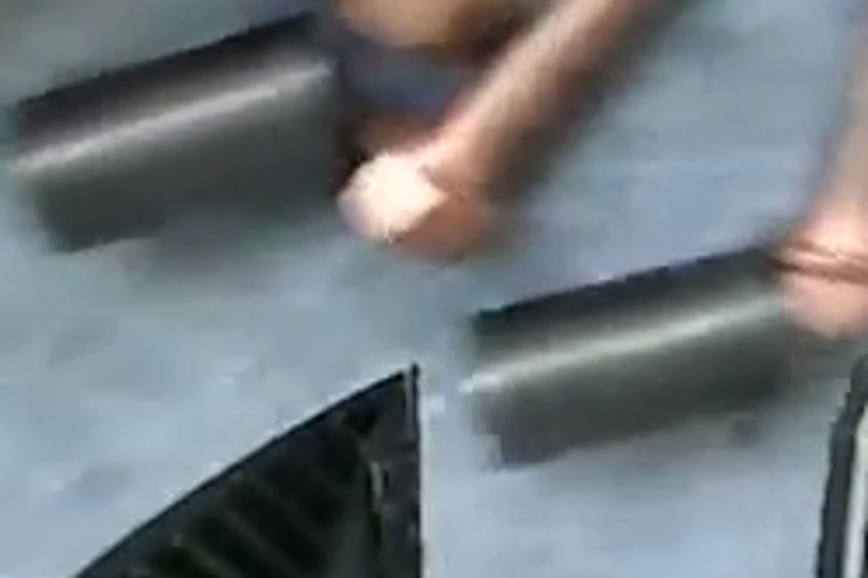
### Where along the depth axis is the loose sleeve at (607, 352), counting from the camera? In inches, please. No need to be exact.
7 in

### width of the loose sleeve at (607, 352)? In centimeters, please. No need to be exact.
2 cm

